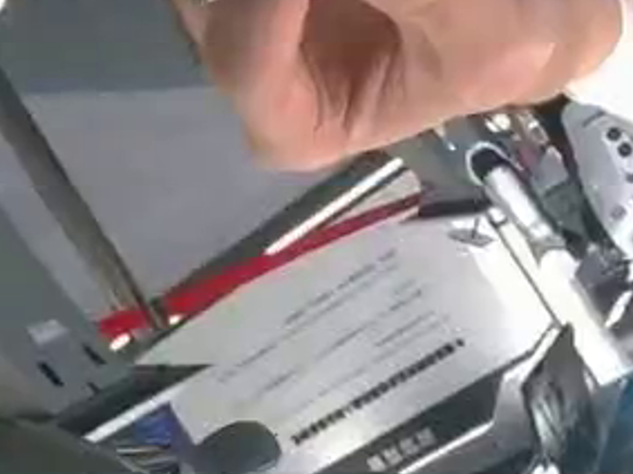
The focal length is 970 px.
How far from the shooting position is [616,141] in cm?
195.1

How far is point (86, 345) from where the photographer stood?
1.51 metres

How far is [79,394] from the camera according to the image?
1434 millimetres

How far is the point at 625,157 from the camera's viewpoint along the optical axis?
1.94 metres

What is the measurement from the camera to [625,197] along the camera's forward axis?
1.92 metres
